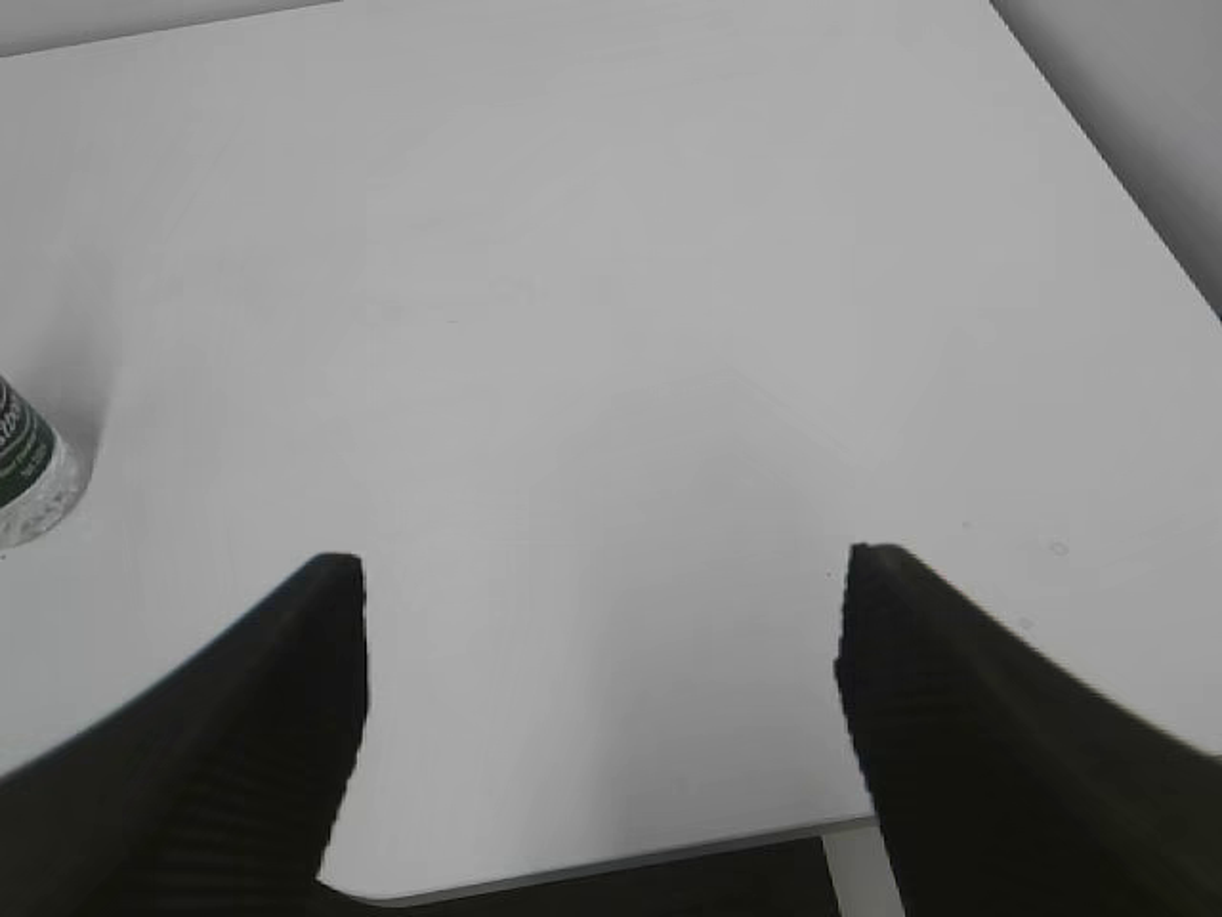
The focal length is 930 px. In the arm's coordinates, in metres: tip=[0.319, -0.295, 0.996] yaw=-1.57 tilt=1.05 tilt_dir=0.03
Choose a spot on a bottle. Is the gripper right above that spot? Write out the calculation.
Bottle: pixel (41, 463)
Going straight down, the gripper lands at: (626, 909)
Offset right in the image ≈ -0.240 m
Offset up in the image ≈ 0.171 m
Image right, in the arm's axes = (cos(yaw), sin(yaw)) = (cos(-1.57), sin(-1.57)) = (0.001, -1.000)
Image up, in the arm's axes = (-sin(yaw), cos(yaw)) = (1.000, 0.001)
Move = offset right × image right + offset up × image up = -0.240 × (0.001, -1.000) + 0.171 × (1.000, 0.001) = (0.171, 0.240) m
Target = tip + move = (0.319, -0.295) + (0.171, 0.240) = (0.490, -0.055) m
Distance to move = √(0.171² + 0.240²) = 0.295 m
Lined up (within 0.02 m)? 0.295 ≥ 0.02, so no
